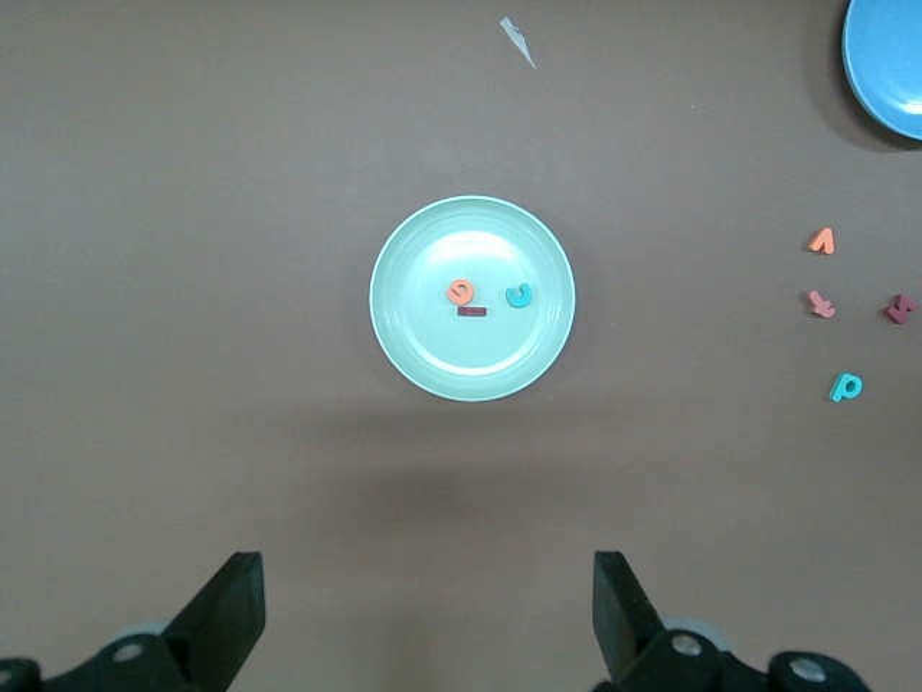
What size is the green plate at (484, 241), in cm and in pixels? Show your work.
True span ≈ 19.6 cm
Edge pixels: (472, 196), (472, 400)
Apparent span = 400 - 196 = 204 px
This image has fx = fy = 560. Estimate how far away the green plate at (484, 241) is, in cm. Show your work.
Depth = focal length * true span / apparent span = 560 * 19.6 / 204 = 53.8 cm
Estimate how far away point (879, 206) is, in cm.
55.7
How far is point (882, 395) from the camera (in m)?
0.582
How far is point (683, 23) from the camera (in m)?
0.531
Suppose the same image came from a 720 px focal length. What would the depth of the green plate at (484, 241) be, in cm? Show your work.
Depth = focal length * true span / apparent span = 720 * 19.6 / 204 = 69.2 cm
